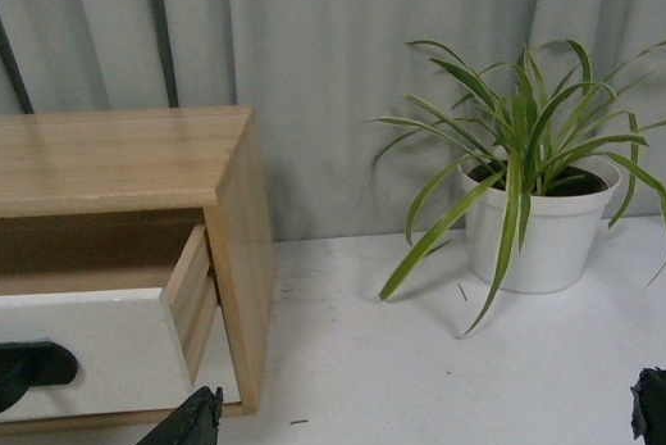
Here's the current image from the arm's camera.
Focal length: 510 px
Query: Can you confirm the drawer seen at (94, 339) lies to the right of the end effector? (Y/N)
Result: N
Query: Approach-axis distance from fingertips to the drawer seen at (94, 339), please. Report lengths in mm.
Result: 139
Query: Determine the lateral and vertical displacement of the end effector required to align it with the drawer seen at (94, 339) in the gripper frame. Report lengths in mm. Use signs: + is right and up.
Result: -151, -94
